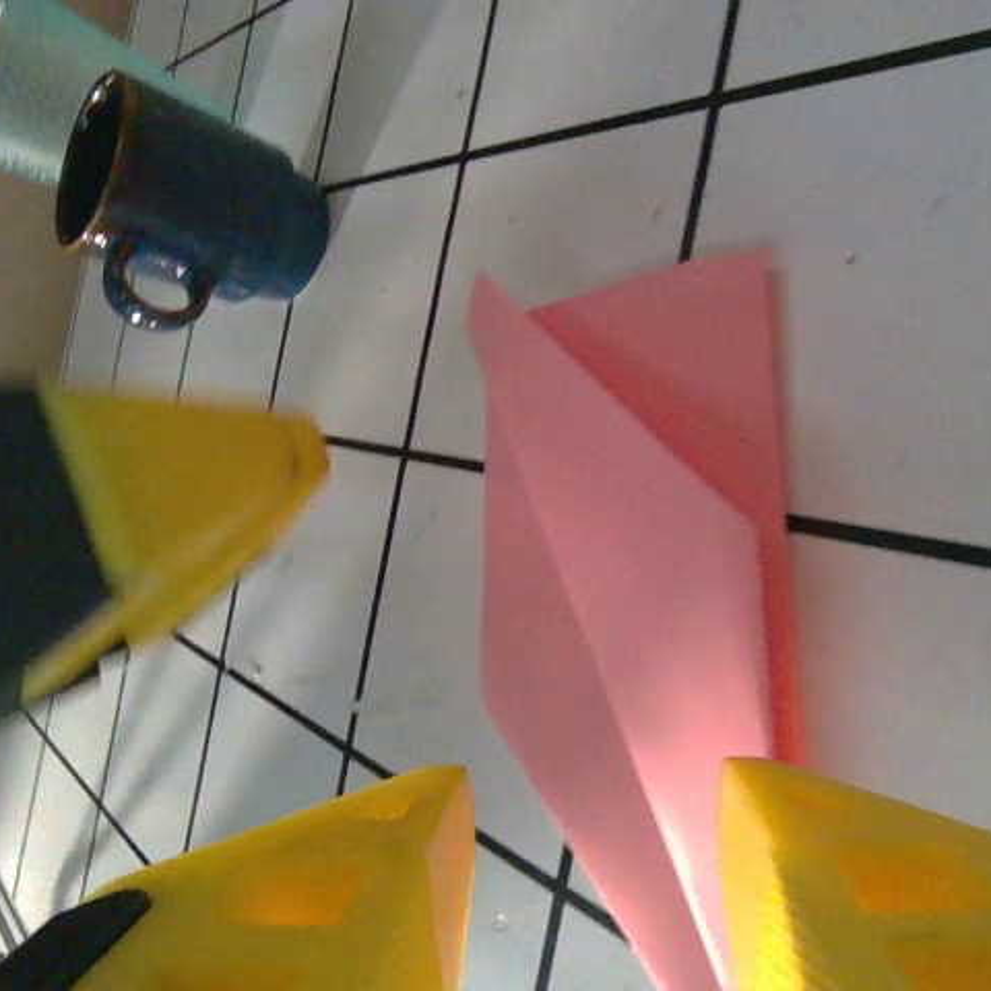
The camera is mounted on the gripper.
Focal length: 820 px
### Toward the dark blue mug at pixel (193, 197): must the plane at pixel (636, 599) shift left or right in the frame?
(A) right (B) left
(B) left

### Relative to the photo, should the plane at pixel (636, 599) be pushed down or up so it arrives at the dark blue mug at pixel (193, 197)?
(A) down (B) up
(B) up

